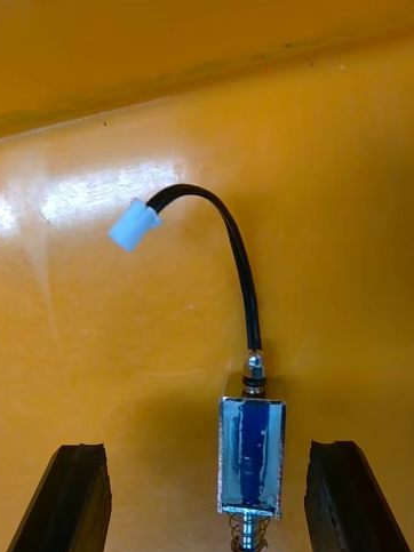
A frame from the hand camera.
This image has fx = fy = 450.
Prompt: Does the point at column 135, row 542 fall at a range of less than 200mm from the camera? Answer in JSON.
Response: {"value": true}

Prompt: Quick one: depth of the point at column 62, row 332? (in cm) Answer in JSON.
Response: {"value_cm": 12.4}

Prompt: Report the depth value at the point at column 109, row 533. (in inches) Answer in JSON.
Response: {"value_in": 5.2}

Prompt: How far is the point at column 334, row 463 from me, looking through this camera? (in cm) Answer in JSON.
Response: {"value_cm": 9.3}

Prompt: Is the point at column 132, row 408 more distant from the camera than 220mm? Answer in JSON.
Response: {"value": false}

